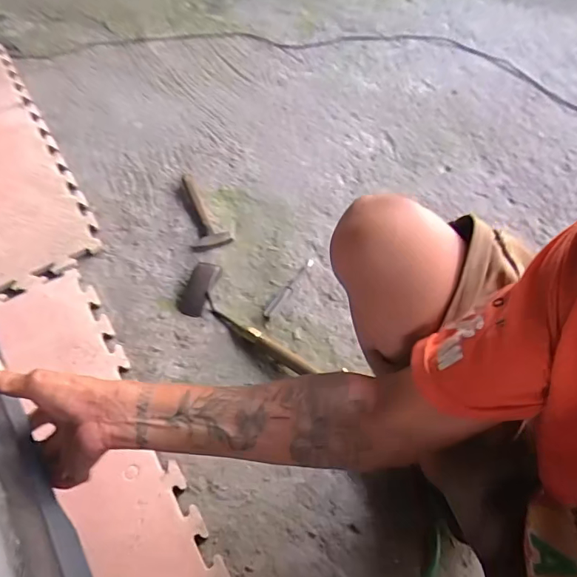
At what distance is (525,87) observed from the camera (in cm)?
127.3

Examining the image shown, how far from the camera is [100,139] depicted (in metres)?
1.20

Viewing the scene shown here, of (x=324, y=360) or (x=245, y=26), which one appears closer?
(x=324, y=360)

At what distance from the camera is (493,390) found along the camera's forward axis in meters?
0.31

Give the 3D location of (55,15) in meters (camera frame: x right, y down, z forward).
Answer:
(-0.799, -0.938, 1.596)

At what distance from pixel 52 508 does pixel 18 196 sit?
87.1cm

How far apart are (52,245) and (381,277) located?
0.85 metres

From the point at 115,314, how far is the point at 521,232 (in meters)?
0.85

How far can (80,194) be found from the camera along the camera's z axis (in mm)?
1083

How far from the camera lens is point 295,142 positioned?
1170 mm

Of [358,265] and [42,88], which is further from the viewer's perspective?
[42,88]

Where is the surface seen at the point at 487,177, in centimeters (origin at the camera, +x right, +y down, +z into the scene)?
(46.5, -25.9, 108.8)

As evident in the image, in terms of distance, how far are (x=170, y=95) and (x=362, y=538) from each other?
1188mm

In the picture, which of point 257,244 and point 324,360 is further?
point 257,244

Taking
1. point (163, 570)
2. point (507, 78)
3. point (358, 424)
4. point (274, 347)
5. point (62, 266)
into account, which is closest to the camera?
point (358, 424)

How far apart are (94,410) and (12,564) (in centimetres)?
15.8

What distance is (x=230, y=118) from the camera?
1235 millimetres

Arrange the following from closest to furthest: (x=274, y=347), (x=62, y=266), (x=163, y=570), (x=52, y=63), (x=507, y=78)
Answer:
(x=163, y=570) → (x=274, y=347) → (x=62, y=266) → (x=507, y=78) → (x=52, y=63)

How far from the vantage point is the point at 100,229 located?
1035 mm

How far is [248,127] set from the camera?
121.0 centimetres

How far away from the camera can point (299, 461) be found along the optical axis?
40.7cm

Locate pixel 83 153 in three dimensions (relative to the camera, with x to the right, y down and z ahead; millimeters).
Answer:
(-517, -340, 1170)

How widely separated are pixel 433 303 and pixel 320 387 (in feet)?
0.40
